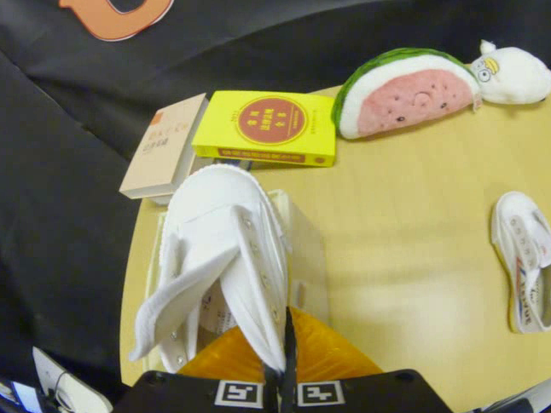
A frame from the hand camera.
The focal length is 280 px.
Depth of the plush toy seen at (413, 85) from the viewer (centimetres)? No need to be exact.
about 41 cm
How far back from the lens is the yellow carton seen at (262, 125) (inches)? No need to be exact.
about 20 in
